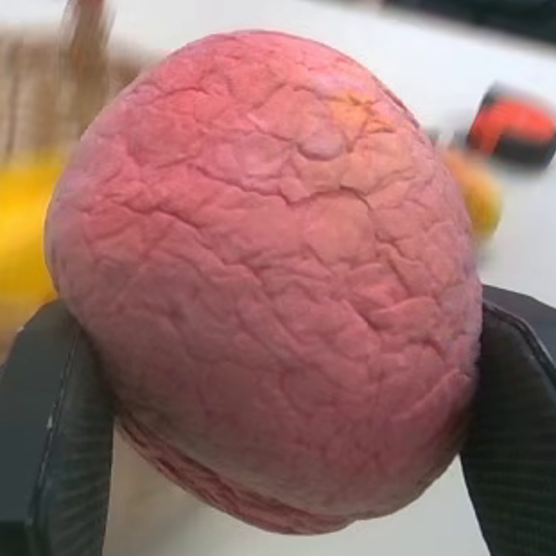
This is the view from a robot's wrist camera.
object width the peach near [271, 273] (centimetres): 5
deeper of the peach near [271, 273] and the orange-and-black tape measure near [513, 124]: orange-and-black tape measure
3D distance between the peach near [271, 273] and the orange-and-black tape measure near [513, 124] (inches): 20
